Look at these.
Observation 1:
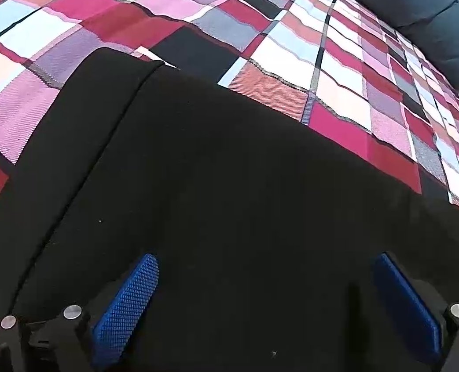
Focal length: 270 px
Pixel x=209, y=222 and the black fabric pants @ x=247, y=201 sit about 2.1 cm from each other.
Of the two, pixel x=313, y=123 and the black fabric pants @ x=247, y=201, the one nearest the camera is the black fabric pants @ x=247, y=201.
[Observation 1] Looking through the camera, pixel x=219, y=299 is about 10.6 cm away.
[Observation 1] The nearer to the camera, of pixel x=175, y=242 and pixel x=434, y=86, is pixel x=175, y=242.
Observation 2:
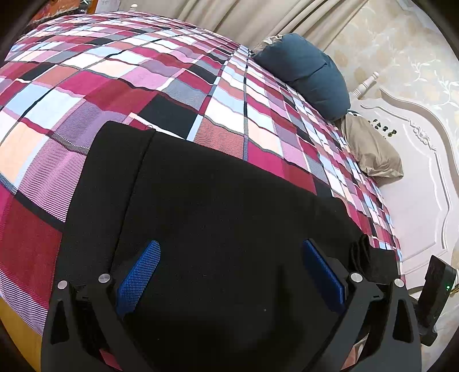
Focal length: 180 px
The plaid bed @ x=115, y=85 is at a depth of 15.4 cm.
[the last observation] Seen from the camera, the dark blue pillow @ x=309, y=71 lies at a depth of 59.4 cm.
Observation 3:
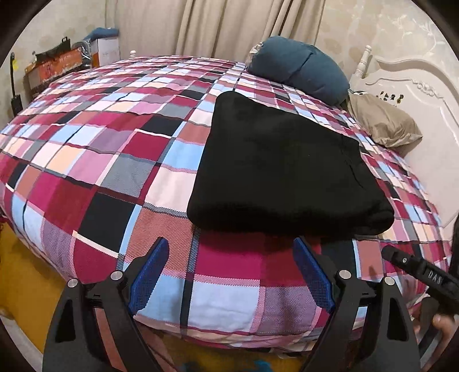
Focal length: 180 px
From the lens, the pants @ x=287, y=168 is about 17.8 cm away.
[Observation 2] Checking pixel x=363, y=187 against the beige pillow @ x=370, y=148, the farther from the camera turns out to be the beige pillow @ x=370, y=148.
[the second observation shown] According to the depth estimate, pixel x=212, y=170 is 13.2 cm from the camera.
